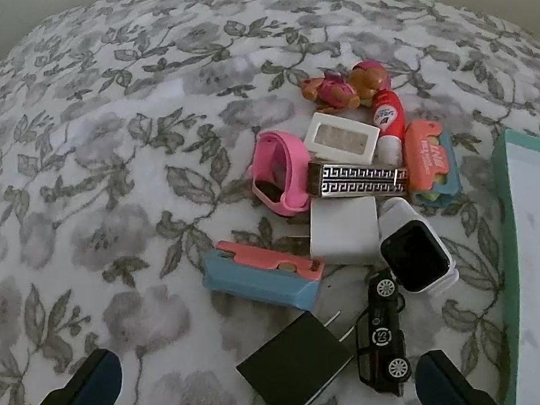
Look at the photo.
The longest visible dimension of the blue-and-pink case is 7 centimetres.
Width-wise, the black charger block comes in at 5 centimetres.
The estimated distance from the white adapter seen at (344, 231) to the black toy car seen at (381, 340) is 7 centimetres.
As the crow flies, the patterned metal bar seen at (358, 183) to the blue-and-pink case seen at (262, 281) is 8 centimetres.
